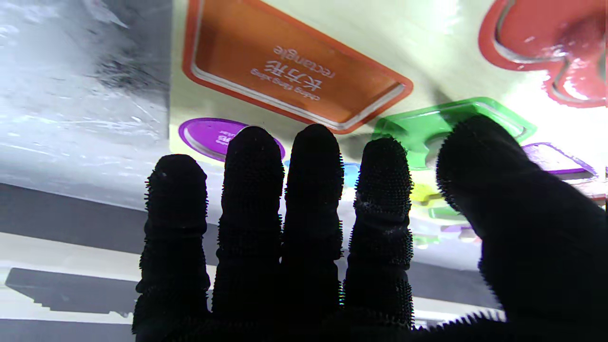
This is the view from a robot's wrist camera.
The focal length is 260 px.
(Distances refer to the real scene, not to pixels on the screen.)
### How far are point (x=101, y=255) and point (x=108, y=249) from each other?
approx. 1.2 centimetres

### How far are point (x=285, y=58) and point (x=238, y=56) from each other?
approx. 1.3 centimetres

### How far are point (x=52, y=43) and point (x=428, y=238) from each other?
approx. 36.9 centimetres

